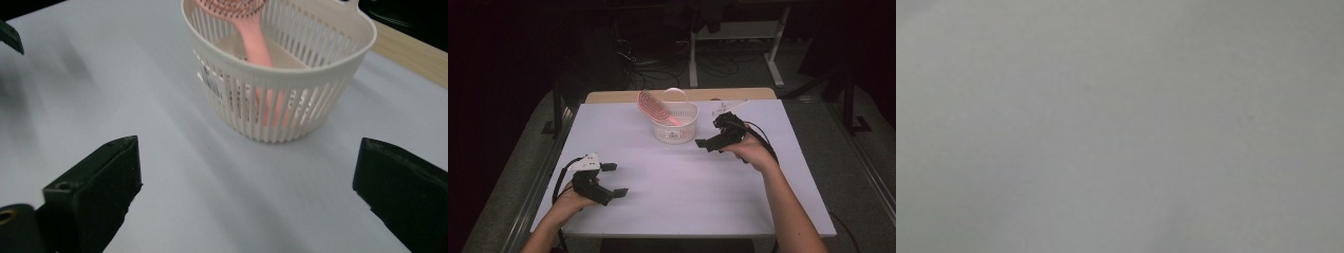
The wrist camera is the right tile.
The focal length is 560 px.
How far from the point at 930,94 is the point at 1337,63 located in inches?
7.05

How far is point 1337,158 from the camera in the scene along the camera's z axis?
0.224 m

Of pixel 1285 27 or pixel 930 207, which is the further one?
pixel 1285 27

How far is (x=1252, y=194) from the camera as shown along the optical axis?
203 mm

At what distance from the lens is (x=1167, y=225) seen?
186mm

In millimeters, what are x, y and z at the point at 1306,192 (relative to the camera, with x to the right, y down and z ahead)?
(67, 24, 209)

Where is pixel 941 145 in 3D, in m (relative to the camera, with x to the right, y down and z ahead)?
(-0.061, 0.007, 0.188)

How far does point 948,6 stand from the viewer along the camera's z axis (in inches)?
9.35

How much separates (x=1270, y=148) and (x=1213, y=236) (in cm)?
5.0

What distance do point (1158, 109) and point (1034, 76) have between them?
1.97 inches

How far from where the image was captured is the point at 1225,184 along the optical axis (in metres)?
0.203

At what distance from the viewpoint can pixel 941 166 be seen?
18.2 centimetres

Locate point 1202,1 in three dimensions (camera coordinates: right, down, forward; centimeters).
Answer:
(3.9, -5.9, 27.7)

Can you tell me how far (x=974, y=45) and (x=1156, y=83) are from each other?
7.5cm

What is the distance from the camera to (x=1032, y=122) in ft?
0.667

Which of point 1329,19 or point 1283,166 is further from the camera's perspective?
point 1329,19

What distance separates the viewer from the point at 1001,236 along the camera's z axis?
17.0 centimetres

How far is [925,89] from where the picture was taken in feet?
0.669

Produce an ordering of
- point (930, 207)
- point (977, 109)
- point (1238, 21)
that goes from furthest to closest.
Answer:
point (1238, 21), point (977, 109), point (930, 207)

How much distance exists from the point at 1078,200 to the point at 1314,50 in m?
0.144

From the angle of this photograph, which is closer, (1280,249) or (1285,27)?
(1280,249)

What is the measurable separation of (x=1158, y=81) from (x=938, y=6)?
0.098 meters

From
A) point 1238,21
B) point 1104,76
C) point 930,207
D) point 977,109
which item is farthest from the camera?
point 1238,21
